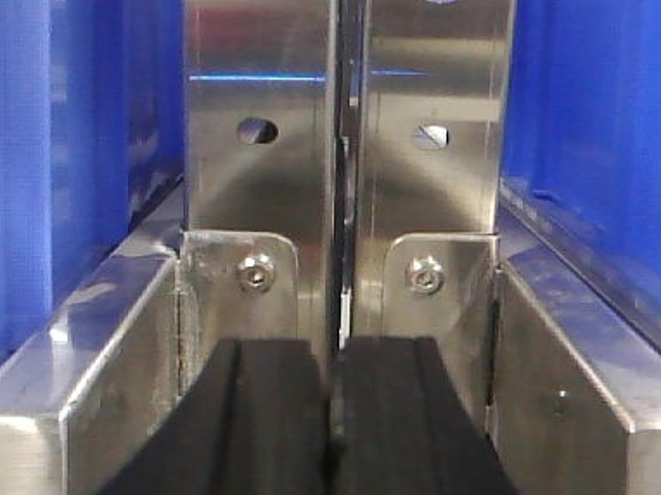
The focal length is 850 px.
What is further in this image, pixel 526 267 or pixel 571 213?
pixel 571 213

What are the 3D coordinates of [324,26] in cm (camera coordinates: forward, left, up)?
(26.2, 0.2, 7.1)

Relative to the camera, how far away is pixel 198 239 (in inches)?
11.62

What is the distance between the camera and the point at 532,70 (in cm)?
50.9

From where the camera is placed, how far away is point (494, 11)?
270mm

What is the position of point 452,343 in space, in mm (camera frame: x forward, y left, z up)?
(313, -45, -35)

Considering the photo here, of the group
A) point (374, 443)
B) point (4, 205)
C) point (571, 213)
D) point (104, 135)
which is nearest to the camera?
point (374, 443)

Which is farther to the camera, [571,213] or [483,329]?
[571,213]

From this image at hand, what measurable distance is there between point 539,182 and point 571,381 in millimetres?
256

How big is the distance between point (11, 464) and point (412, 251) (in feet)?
0.510

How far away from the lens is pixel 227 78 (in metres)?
0.271

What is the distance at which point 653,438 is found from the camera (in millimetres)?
210

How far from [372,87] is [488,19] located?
0.145ft

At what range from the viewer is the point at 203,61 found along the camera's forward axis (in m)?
0.269

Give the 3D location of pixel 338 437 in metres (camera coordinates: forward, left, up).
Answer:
(0.091, -0.001, -0.020)

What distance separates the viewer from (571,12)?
1.403 ft

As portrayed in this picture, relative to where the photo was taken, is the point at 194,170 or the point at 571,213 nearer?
the point at 194,170

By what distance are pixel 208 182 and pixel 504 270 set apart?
0.358 feet

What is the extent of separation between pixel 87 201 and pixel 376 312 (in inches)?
4.31

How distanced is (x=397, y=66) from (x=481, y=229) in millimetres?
70

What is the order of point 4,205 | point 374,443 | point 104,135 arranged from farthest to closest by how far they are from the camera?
point 104,135
point 4,205
point 374,443

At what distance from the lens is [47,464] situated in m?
0.192

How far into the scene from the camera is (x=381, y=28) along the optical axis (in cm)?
26.4
